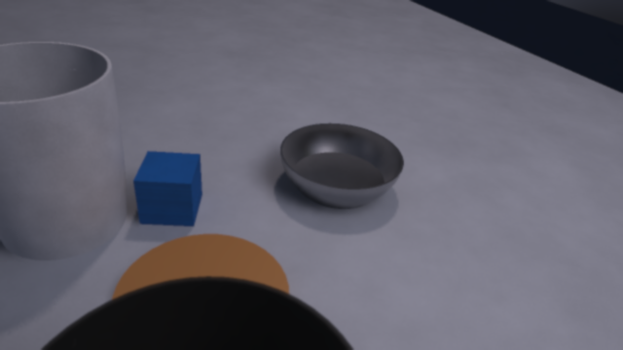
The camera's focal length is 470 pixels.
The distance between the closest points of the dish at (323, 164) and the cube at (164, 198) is 5.1 cm.
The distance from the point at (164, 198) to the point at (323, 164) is 11.7 cm.
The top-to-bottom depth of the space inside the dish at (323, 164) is 1.9 cm.
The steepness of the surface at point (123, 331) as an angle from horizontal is 89°.
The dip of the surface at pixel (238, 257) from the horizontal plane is 0°.
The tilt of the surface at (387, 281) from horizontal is 0°.
